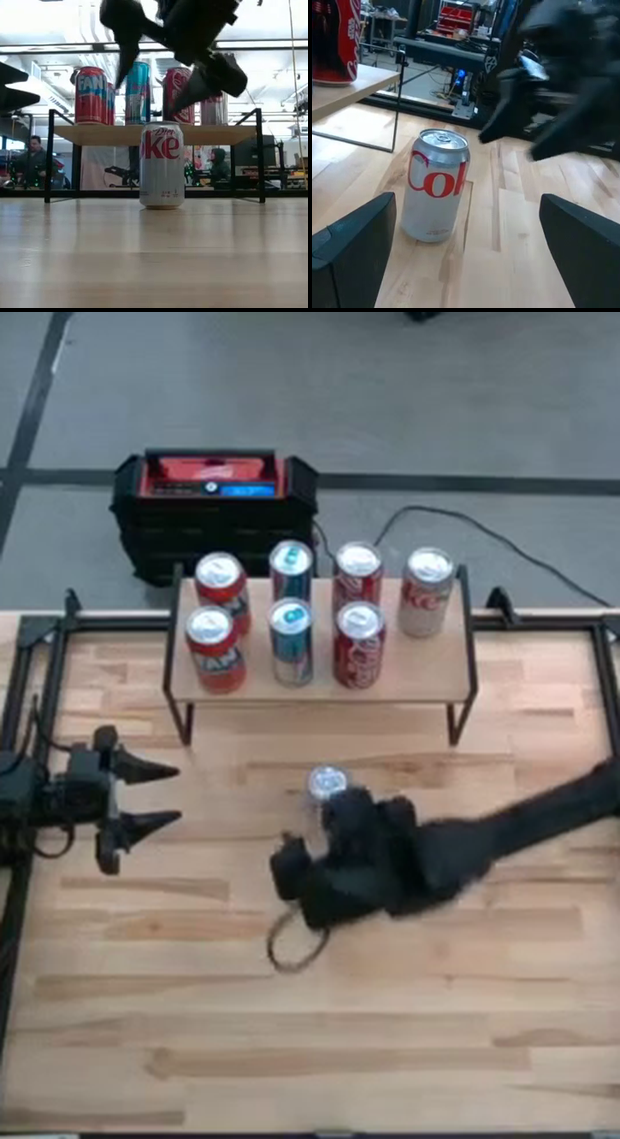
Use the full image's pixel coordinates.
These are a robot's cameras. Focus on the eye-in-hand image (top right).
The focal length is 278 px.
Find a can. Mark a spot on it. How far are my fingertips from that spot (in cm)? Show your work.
Where the fingertips would meet: at (469, 205), depth ≈ 11.0 cm
Can: at (434, 185), depth ≈ 28.7 cm
Ahead = object depth − fingertip depth = 28.7 − 11.0 = 17.7 cm
Right of the fingertips ≈ -1.9 cm
Down from the fingertips ≈ 1.0 cm
Total distance = √(ahead² + right² + down²) = √(17.7² + (-1.9)² + 1.0²) = 17.8 cm
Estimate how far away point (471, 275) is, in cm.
29.6
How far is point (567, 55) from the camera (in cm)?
26.0
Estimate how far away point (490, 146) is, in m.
0.65
